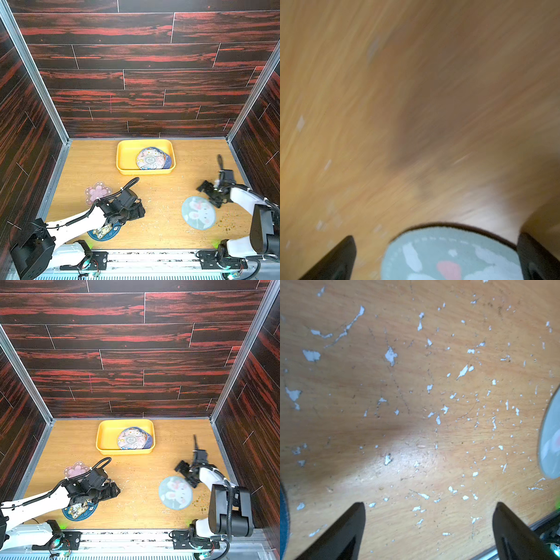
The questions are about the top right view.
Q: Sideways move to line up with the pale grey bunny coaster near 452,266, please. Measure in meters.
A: Maybe 0.015 m to the right.
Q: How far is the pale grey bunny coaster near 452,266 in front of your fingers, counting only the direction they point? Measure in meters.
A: 0.010 m in the pointing direction.
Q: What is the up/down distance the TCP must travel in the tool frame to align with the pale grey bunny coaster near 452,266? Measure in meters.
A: Approximately 0.036 m down.
